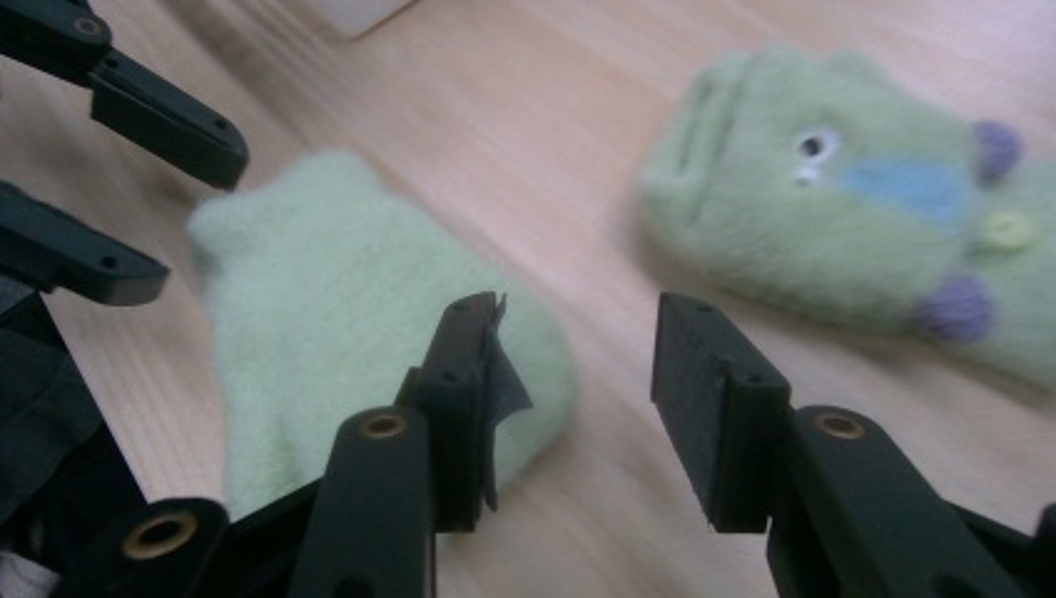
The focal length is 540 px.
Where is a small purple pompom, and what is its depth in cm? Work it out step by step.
Location: (999, 140)
Edges: (997, 124), (1001, 176)
Apparent span = sqrt((1001 - 997)^2 + (176 - 124)^2) = 52 px
Actual span ≈ 1.3 cm
Distance = focal length * actual span / apparent span = 540 * 1.3 / 52 = 13.5 cm
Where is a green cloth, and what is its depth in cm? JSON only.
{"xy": [334, 272], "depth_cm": 13.7}
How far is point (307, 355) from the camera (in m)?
0.11
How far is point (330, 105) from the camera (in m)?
0.19
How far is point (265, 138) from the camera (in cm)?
18.9
